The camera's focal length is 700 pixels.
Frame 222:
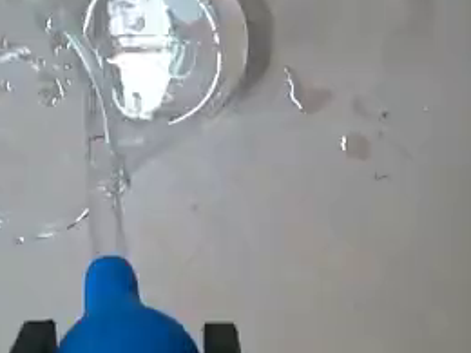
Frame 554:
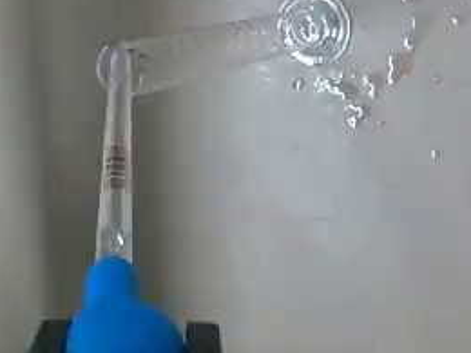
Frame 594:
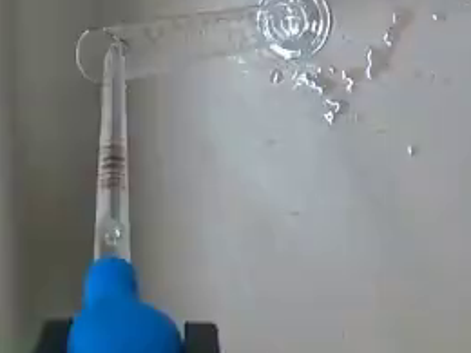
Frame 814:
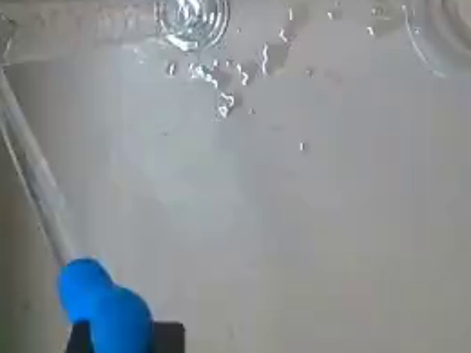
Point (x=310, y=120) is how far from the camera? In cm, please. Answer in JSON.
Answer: {"value_cm": 51.6}
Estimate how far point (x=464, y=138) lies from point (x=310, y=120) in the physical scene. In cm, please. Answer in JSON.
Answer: {"value_cm": 10.5}
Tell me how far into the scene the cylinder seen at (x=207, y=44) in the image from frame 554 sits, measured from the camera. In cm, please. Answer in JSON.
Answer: {"value_cm": 40.6}
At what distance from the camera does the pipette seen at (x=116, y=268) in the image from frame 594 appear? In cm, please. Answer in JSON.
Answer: {"value_cm": 16.3}
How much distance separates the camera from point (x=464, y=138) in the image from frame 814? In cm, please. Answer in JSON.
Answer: {"value_cm": 48.2}
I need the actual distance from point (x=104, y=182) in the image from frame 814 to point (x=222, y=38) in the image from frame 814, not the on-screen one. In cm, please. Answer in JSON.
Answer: {"value_cm": 16.4}
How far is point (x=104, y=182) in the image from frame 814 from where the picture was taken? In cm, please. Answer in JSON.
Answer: {"value_cm": 59.3}
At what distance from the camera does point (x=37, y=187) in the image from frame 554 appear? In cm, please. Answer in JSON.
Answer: {"value_cm": 76.6}
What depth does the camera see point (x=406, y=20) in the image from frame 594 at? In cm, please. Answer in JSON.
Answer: {"value_cm": 50.2}
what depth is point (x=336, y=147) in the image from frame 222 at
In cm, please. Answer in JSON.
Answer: {"value_cm": 31.7}
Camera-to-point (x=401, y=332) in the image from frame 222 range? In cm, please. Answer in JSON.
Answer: {"value_cm": 33.9}
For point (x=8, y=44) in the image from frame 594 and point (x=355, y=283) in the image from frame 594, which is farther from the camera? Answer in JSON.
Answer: {"value": "point (x=8, y=44) in the image from frame 594"}
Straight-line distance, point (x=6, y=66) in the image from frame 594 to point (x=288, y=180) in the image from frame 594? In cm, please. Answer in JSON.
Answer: {"value_cm": 32.7}
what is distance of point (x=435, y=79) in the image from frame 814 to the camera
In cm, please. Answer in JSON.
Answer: {"value_cm": 47.8}
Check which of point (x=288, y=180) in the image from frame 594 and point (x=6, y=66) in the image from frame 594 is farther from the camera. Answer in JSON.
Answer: {"value": "point (x=6, y=66) in the image from frame 594"}
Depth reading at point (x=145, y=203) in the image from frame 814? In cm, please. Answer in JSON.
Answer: {"value_cm": 58.3}
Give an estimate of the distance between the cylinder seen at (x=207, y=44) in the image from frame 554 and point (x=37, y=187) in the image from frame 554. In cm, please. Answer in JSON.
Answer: {"value_cm": 42.3}
